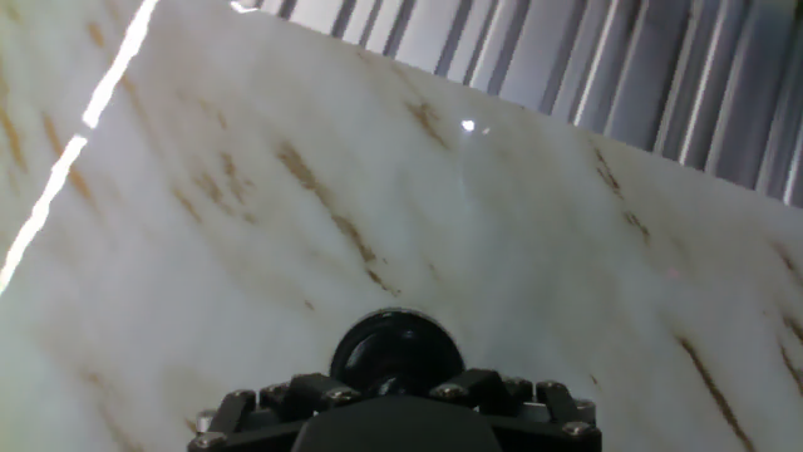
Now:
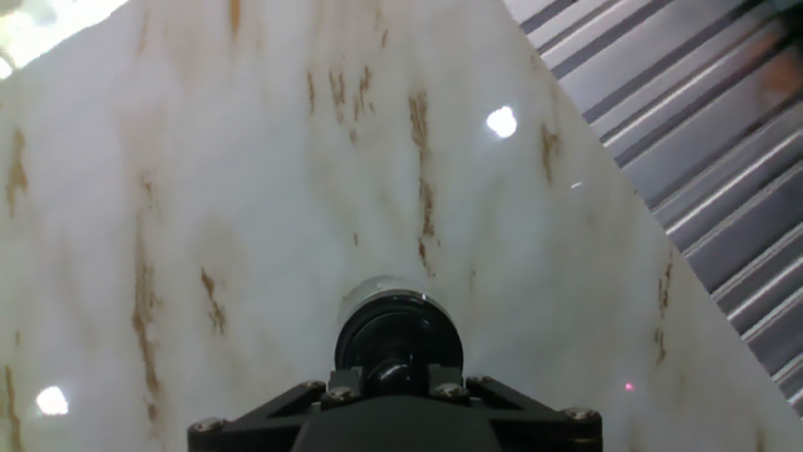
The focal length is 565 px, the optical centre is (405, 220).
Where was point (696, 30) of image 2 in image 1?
out of view
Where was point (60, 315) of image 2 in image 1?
out of view
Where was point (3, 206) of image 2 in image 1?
out of view
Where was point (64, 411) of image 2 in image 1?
out of view
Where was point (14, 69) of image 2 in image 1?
out of view
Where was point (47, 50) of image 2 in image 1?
out of view
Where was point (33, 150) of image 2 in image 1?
out of view
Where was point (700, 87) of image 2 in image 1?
out of view
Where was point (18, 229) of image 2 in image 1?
out of view
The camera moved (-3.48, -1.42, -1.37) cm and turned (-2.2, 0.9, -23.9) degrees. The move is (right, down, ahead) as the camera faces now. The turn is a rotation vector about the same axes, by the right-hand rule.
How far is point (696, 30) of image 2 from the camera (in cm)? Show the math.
In image 1: out of view, so can't triangulate
Estimated depth ≈ 42.5 cm
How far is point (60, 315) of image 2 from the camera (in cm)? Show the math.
In image 1: out of view, so can't triangulate
Estimated depth ≈ 36.5 cm
